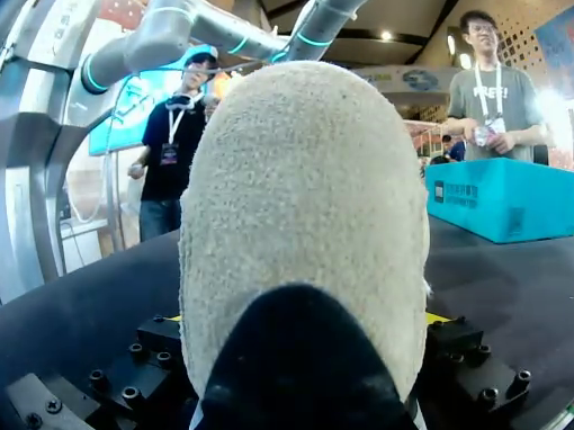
| camera range to the sneaker near (306, 238) | 0.05 m |
| camera range to pixel (134, 308) | 0.17 m |
| camera range to pixel (425, 110) | 5.46 m |
| camera range to pixel (444, 59) | 3.98 m |
| camera range to pixel (392, 42) | 4.73 m |
| camera range to pixel (409, 93) | 5.29 m |
| pixel (275, 222)/pixel (468, 316) farther from lens | Pixel (468, 316) |
